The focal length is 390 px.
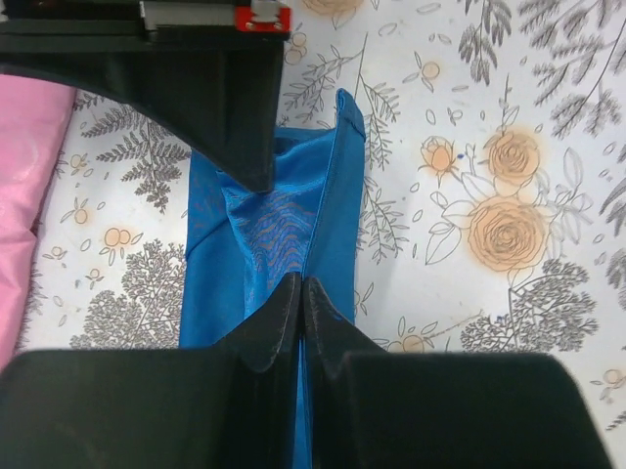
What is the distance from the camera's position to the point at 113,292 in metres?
0.227

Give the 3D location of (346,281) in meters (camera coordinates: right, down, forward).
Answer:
(0.022, 0.024, 0.206)

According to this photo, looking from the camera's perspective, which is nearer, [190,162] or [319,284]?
[319,284]

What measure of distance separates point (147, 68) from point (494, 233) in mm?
183

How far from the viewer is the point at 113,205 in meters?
0.228

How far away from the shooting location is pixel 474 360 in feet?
0.107

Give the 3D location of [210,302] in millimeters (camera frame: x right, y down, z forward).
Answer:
(-52, 36, 212)

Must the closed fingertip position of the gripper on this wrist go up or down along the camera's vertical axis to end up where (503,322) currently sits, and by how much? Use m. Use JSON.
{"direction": "down", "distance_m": 0.027}

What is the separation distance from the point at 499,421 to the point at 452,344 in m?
0.192

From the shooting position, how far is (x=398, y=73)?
21.1cm

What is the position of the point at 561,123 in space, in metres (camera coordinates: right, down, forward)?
(0.136, -0.061, 0.201)

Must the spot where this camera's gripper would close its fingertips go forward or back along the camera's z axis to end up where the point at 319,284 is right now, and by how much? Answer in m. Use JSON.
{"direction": "back", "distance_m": 0.019}

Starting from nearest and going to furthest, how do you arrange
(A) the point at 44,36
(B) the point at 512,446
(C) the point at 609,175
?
1. (B) the point at 512,446
2. (A) the point at 44,36
3. (C) the point at 609,175

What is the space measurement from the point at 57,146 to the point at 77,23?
13.2 cm

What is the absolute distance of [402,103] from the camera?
8.28 inches

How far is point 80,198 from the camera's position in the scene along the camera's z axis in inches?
9.06

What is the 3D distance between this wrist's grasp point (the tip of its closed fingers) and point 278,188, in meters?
0.076

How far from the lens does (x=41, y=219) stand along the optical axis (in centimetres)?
23.3

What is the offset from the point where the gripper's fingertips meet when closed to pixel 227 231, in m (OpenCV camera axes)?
(-0.042, -0.022, 0.062)

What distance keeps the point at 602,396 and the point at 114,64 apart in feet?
0.895

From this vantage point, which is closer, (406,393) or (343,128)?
(406,393)

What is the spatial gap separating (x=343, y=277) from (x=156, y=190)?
121 mm

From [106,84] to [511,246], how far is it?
0.203 metres

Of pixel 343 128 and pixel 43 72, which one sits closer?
pixel 43 72

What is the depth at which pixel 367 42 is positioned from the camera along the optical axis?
0.699ft

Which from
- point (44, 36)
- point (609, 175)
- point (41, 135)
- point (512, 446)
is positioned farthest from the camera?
point (41, 135)

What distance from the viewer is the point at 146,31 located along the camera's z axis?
12.7 centimetres
